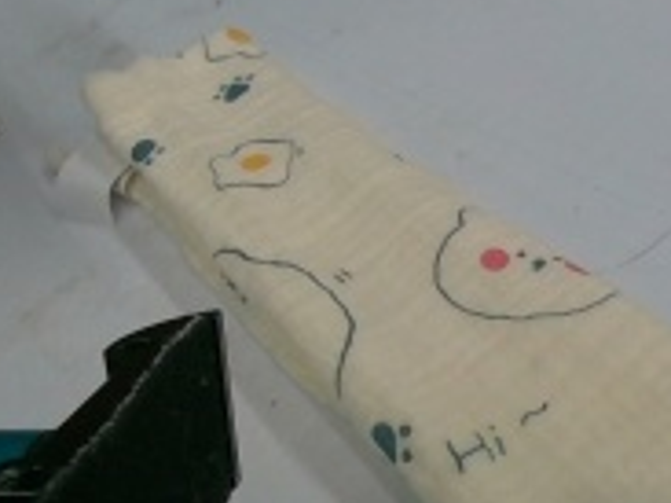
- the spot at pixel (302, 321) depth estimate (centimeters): 21.1
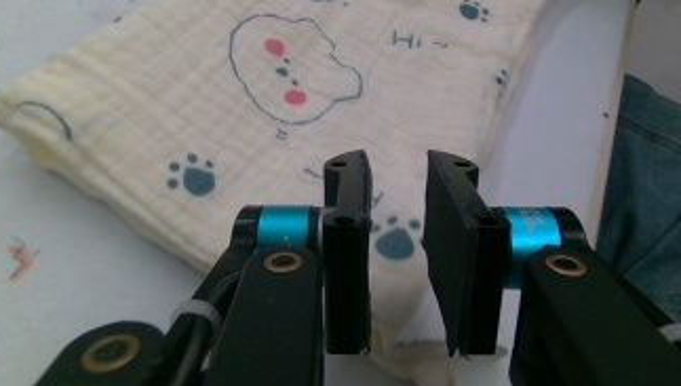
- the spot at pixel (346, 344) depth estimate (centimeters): 8.0
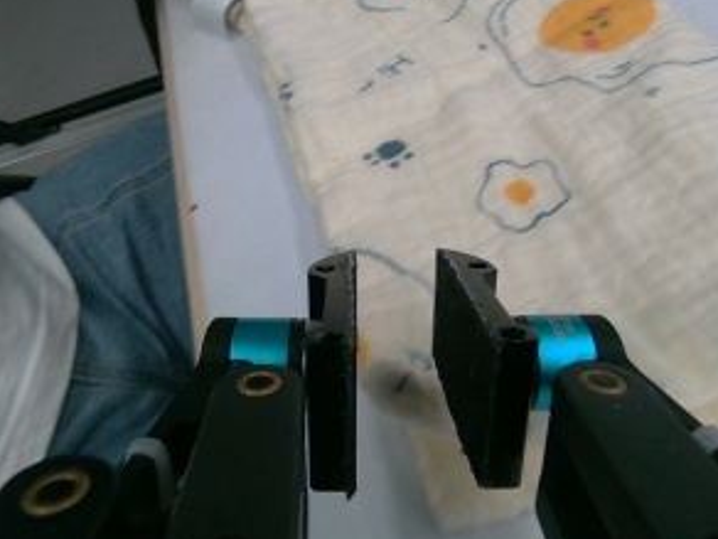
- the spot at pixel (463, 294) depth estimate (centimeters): 9.2
